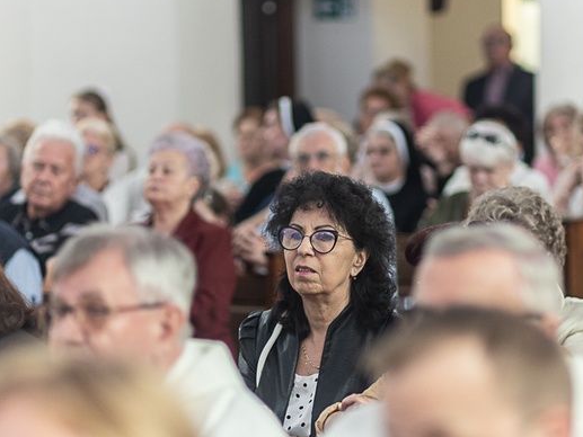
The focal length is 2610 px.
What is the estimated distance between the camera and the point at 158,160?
1095 cm

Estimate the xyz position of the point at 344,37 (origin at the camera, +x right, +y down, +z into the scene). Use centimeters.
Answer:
(49, -166, 2400)

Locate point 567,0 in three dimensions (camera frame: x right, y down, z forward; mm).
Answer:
(1840, -1453, 17388)

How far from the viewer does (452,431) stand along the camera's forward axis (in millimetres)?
2860

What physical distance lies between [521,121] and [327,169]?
3803 millimetres

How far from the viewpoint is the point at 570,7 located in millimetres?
17388

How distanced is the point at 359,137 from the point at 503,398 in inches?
548

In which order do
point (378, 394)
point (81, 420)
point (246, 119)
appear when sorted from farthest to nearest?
point (246, 119)
point (378, 394)
point (81, 420)

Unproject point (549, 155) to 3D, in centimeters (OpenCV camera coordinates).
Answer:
(159, -38, 1603)

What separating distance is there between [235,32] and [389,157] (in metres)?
6.50

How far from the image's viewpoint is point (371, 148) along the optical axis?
1372 cm

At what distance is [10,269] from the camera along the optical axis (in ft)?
30.5

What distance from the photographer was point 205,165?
11.1 meters

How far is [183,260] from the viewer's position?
15.5ft

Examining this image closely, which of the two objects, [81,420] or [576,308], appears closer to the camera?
[81,420]

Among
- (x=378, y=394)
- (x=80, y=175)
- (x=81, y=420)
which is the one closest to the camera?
(x=81, y=420)

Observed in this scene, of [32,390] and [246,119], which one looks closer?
[32,390]

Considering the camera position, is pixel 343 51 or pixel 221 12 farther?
pixel 343 51

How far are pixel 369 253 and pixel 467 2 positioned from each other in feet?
63.2

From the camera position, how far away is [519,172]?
42.1 feet

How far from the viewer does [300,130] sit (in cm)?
1408

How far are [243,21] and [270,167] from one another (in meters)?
9.38

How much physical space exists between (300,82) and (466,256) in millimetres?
20549
